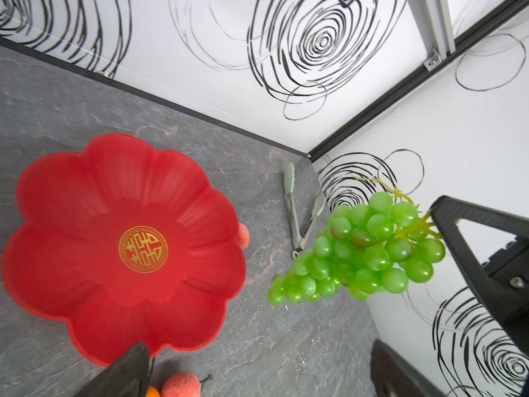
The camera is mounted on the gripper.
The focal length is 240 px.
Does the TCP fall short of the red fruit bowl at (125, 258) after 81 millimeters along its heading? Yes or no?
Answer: yes
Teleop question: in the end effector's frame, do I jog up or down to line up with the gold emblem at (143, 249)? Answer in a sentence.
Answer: Shift down.
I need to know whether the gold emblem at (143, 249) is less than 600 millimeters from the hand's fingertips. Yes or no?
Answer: yes
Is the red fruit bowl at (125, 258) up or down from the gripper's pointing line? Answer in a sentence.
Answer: Move down.
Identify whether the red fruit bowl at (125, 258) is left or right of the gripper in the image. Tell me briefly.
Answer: Confirmed: left.
